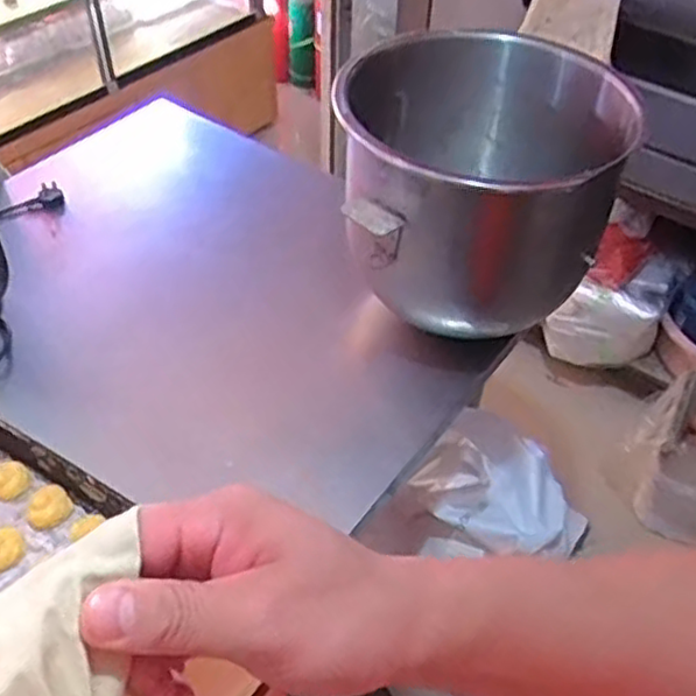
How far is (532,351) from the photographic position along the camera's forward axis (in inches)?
81.54

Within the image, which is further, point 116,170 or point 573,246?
point 116,170

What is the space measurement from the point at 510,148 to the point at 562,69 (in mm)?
126

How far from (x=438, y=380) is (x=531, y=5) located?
3.132 feet

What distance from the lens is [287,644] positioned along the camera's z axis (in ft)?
0.82

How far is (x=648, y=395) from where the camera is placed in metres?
2.05

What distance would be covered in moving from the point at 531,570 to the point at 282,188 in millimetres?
1005

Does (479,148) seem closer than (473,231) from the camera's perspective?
No

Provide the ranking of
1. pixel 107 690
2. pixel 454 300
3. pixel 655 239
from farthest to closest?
pixel 655 239
pixel 454 300
pixel 107 690

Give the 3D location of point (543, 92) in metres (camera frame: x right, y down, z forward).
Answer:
(0.246, -0.319, 0.988)

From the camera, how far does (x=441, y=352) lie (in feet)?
3.29

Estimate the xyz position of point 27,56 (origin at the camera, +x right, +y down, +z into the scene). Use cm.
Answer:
(-91.0, -82.7, 229.3)

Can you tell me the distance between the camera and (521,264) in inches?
38.56

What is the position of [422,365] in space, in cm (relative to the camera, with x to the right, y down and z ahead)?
(9.6, 2.3, 100.0)

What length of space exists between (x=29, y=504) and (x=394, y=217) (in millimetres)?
473

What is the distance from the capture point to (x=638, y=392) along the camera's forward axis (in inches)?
82.37

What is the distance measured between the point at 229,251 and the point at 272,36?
5.613 feet

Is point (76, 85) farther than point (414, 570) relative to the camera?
Yes

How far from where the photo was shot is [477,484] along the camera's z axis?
1.07m

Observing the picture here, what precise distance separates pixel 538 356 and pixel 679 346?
1.159ft

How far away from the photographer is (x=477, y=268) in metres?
1.01

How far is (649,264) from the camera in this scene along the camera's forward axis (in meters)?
1.88

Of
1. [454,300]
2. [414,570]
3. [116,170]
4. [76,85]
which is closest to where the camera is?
[414,570]
